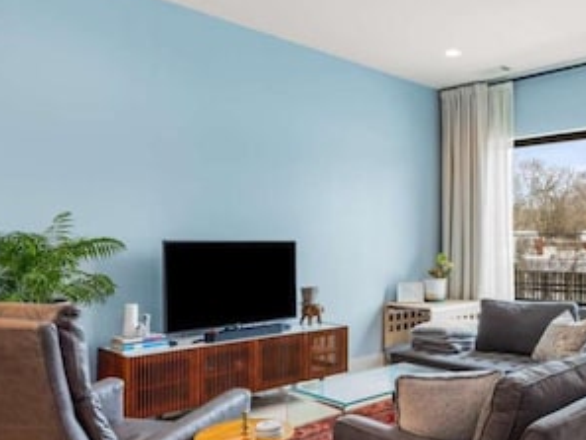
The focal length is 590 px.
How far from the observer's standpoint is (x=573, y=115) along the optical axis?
5.13 m

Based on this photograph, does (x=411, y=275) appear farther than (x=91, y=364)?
Yes

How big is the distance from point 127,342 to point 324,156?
2287 millimetres

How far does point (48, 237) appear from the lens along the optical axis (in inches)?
152

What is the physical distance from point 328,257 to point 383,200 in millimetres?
895

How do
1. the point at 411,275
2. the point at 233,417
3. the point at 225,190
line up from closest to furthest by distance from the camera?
the point at 233,417 < the point at 225,190 < the point at 411,275

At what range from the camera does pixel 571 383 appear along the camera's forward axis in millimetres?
1813

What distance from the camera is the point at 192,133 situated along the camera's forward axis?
14.7ft

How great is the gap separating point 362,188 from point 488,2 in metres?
2.10

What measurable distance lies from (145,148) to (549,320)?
10.1 feet

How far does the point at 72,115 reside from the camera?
4.00m

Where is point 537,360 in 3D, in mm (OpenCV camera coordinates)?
(1616, 928, 3598)

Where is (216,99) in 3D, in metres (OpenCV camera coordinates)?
(-0.52, -0.88, 4.59)

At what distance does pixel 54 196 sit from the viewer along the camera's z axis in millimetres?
3923

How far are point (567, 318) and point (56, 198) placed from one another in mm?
3358

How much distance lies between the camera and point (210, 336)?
4.12 metres

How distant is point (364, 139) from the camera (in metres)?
5.51

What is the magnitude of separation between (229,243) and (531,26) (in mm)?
2783

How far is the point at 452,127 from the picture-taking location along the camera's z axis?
605 cm

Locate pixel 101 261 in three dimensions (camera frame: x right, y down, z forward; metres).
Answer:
(-1.17, 0.28, 4.06)

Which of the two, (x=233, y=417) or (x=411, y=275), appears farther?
(x=411, y=275)

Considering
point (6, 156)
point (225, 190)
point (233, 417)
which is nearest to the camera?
point (233, 417)
